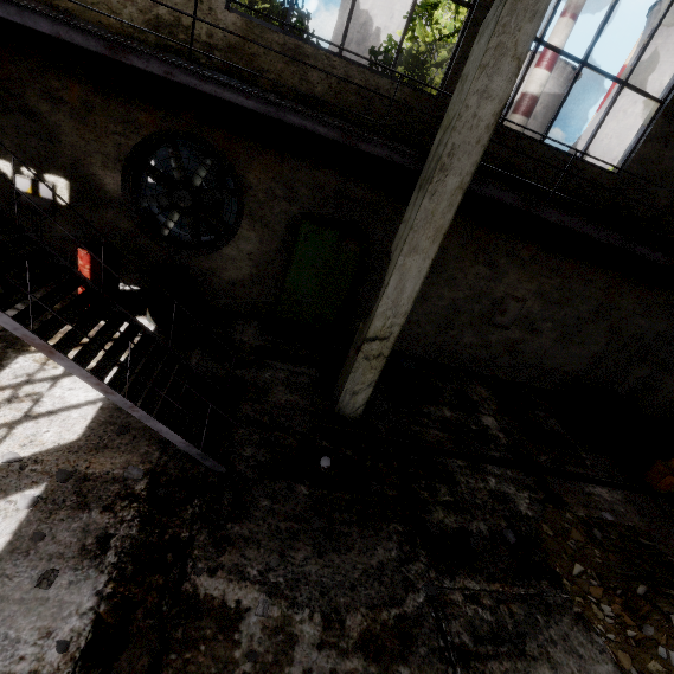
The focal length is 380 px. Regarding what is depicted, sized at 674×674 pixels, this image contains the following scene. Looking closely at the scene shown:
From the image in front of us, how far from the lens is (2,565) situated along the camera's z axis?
307 centimetres

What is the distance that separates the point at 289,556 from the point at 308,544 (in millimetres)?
272

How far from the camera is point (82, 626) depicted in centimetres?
290

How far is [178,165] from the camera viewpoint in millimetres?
7032

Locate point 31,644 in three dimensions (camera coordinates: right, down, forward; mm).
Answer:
(-2305, 2327, 2704)

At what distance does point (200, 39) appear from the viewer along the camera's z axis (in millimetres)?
6196

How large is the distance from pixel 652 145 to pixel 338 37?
7520 cm

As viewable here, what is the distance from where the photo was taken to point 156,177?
7073 mm

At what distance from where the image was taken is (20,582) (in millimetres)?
3009

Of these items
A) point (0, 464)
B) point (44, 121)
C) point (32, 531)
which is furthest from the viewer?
point (44, 121)

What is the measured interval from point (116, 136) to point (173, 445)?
18.1 ft

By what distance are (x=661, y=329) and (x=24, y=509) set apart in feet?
42.7

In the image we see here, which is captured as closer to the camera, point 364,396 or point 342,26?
point 364,396

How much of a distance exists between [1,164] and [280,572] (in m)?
8.15

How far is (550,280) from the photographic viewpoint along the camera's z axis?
29.0 ft

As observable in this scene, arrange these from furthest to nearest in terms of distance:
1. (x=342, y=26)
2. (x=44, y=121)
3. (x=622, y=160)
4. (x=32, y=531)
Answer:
1. (x=342, y=26)
2. (x=622, y=160)
3. (x=44, y=121)
4. (x=32, y=531)

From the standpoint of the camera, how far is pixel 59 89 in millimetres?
6298

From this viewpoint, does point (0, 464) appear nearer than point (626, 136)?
Yes

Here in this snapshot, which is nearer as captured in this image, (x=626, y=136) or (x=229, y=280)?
(x=229, y=280)

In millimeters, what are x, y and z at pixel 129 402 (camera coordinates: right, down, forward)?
(-2228, 708, 3995)

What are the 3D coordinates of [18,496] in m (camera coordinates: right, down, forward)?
(-3.13, 1.57, 3.58)

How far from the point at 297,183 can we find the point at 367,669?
723 cm

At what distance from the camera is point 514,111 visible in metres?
76.4
